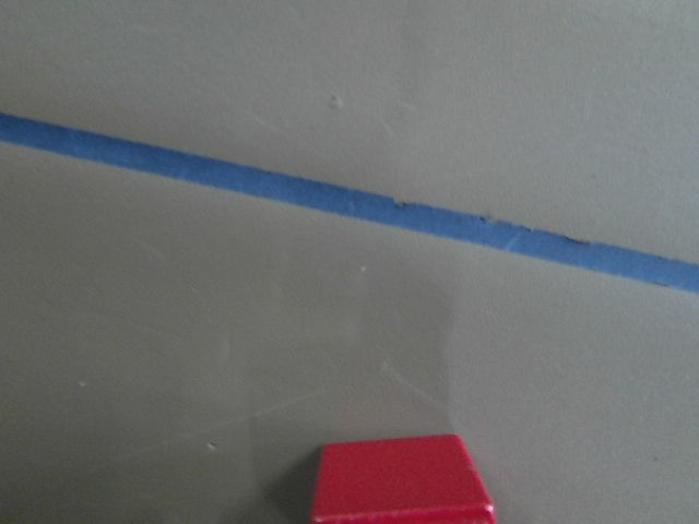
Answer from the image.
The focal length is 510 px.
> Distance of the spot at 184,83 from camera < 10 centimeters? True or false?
false
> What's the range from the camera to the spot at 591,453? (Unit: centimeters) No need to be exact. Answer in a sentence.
The spot at 591,453 has a depth from the camera of 18 centimeters.
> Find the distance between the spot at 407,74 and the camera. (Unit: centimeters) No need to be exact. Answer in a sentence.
From where the picture was taken, the spot at 407,74 is about 17 centimeters away.
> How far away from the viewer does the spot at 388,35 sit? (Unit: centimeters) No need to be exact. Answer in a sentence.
Looking through the camera, the spot at 388,35 is about 17 centimeters away.
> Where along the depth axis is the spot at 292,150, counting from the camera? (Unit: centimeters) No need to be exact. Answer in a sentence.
Looking through the camera, the spot at 292,150 is about 18 centimeters away.
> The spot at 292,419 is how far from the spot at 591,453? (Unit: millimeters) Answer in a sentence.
The actual distance between the spot at 591,453 and the spot at 292,419 is close to 108 millimeters.
